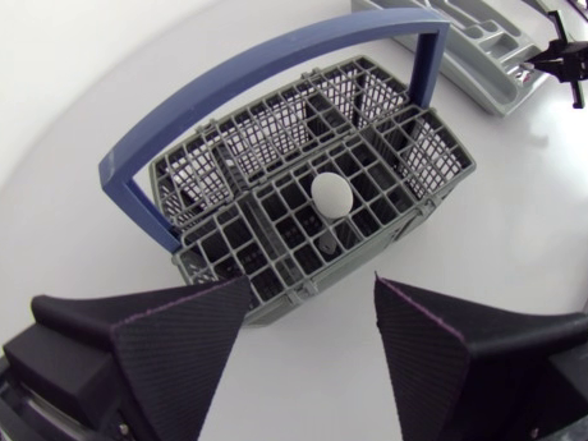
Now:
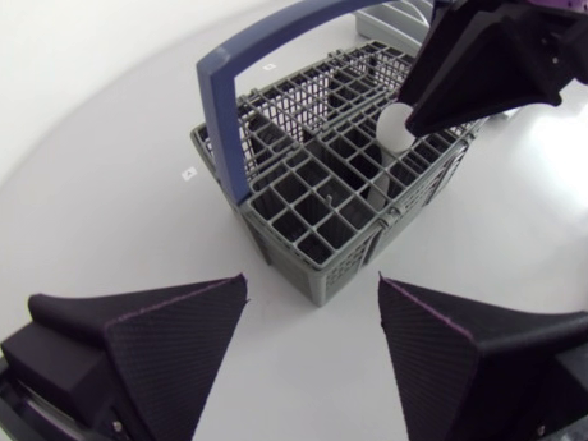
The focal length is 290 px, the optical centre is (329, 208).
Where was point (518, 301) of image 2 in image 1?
hidden
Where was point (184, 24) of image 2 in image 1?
[175, 10]
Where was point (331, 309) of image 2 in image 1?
[302, 314]
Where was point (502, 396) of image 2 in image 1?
on the gripper
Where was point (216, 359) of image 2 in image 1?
on the gripper
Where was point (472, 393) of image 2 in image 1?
on the gripper
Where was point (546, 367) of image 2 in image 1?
on the gripper
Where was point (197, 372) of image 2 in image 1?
on the gripper
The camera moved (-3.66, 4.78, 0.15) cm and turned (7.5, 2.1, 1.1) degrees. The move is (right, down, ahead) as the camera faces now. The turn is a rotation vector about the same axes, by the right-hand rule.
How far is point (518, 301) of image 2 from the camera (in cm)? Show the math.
Same point in image 1: hidden, so can't triangulate
Estimated depth: about 25.6 cm
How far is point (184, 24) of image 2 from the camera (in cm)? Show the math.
Same point in image 1: (175, 10)
Lens distortion: too large to triangulate
Estimated depth: about 49.1 cm
